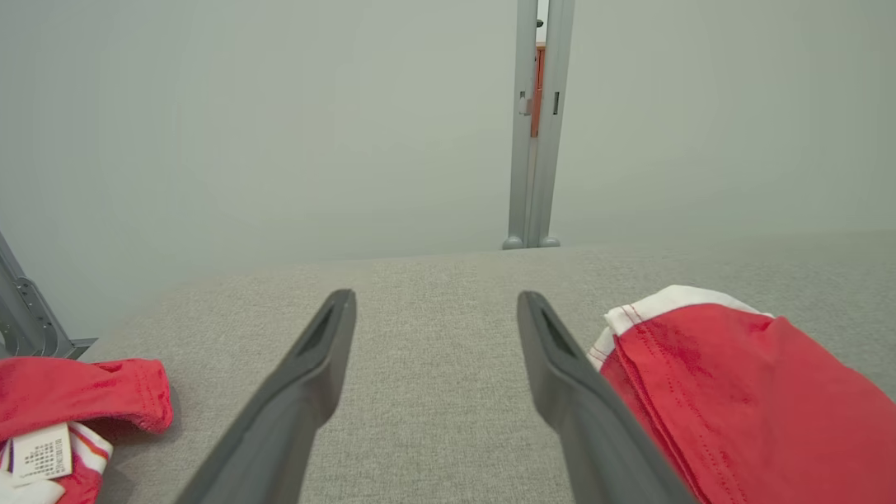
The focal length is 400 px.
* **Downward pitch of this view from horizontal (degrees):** 28°
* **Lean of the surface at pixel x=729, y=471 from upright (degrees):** 71°
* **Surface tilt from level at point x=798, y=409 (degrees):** 25°
